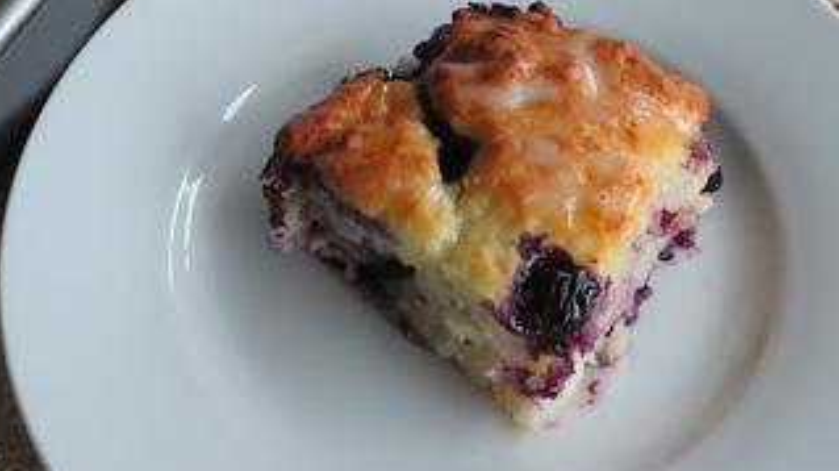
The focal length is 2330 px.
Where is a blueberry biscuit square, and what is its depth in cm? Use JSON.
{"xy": [501, 196], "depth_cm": 42.7}
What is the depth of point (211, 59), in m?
0.482
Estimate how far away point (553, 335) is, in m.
0.420
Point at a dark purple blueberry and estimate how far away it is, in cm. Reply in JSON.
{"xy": [551, 298], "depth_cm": 42.1}
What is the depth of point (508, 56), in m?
0.448
